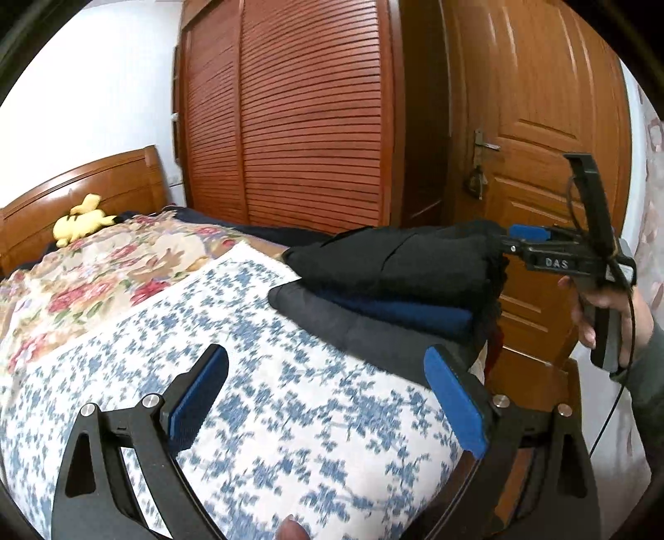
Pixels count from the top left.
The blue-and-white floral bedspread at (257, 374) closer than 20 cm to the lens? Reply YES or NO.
NO.
